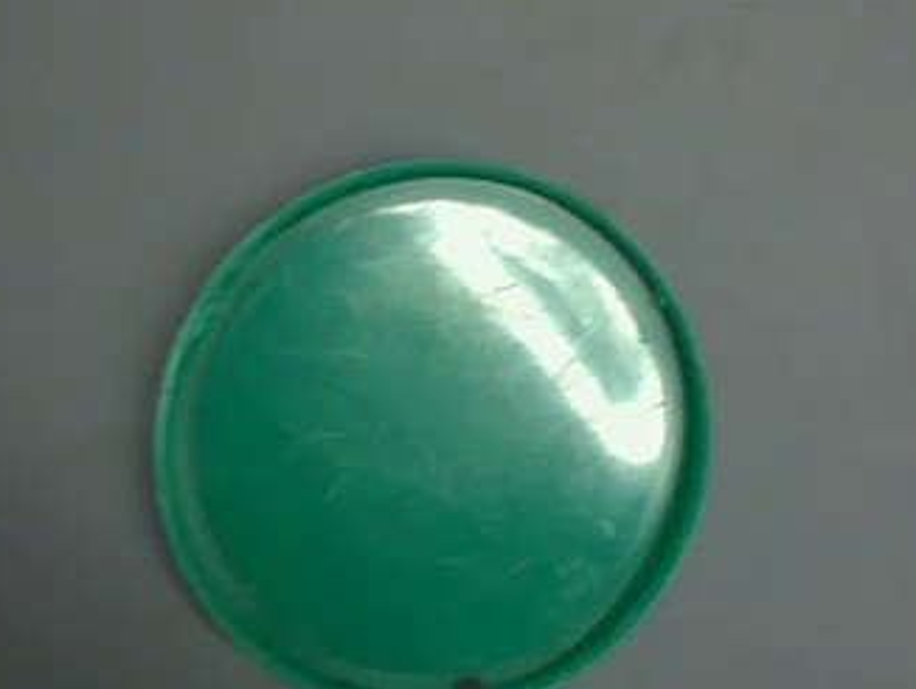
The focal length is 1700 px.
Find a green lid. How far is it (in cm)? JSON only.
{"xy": [431, 428], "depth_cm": 27.6}
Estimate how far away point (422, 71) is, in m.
0.280
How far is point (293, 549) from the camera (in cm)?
27.4
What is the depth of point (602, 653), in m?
0.278
